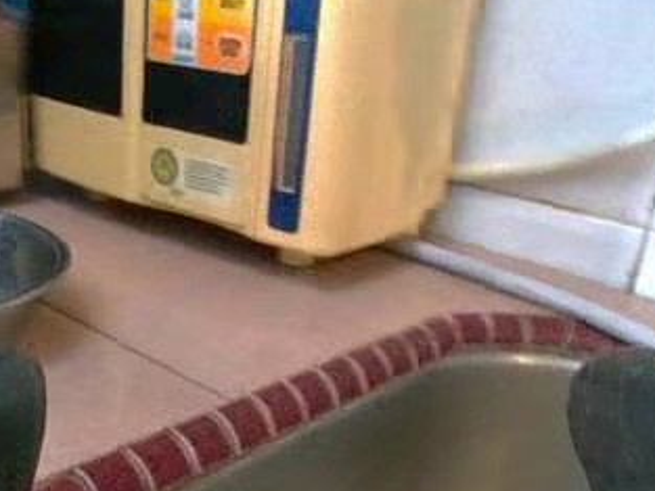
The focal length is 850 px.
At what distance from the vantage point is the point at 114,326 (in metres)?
0.344

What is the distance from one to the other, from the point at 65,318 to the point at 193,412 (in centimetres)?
9.2

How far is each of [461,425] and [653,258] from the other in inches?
6.09

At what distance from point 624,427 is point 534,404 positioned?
32.2 centimetres

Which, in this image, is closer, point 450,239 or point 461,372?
point 461,372

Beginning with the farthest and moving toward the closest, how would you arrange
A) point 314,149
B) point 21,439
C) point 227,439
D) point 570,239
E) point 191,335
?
point 570,239
point 314,149
point 191,335
point 227,439
point 21,439

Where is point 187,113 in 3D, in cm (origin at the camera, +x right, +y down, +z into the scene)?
(-7.0, -6.5, 41.9)

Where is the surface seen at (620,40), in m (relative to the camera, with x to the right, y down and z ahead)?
(0.152, -0.106, 0.465)

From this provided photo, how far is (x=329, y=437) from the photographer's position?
323 mm

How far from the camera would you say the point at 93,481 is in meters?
0.237

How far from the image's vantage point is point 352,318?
385 mm

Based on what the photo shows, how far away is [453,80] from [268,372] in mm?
221

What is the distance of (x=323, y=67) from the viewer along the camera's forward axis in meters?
0.377

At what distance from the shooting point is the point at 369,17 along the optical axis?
0.378 meters

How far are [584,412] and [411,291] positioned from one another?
33.1 centimetres

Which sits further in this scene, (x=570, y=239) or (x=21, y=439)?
(x=570, y=239)

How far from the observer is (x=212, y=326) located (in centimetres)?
35.6

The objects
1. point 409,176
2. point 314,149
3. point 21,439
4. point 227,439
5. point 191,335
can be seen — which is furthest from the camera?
point 409,176

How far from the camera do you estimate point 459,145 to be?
1.712 ft

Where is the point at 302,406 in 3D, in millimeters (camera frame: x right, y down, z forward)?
(-9, 61, 310)

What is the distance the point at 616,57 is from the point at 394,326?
199 mm

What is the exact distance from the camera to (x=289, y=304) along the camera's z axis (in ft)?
1.292
